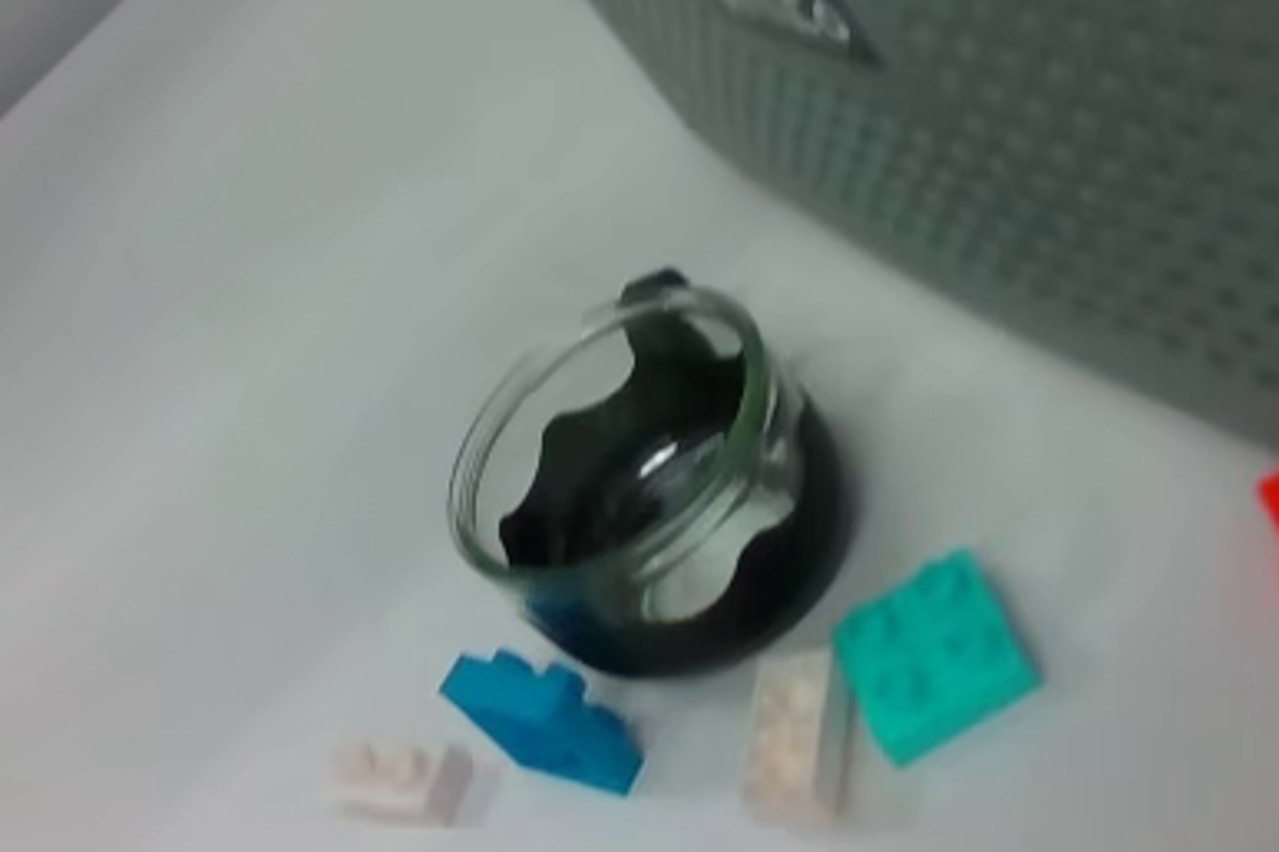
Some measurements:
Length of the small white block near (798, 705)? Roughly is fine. approximately 33 mm
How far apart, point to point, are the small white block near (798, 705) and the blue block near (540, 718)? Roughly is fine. approximately 52 mm
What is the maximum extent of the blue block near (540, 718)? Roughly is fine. approximately 39 mm
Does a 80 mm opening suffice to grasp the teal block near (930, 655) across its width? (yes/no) yes
